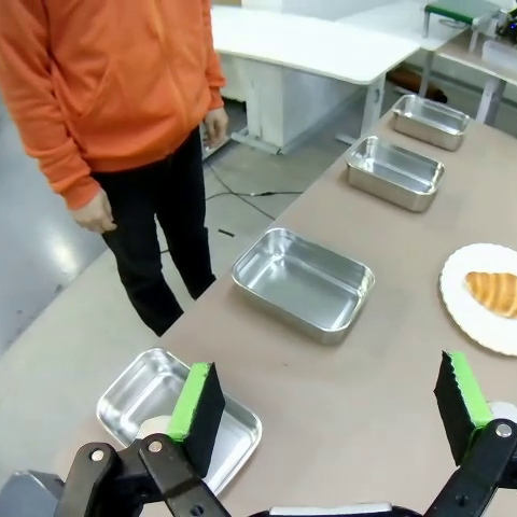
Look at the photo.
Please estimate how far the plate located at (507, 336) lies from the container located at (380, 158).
That's roughly 455 mm.
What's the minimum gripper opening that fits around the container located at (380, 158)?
Looks like 189 mm.
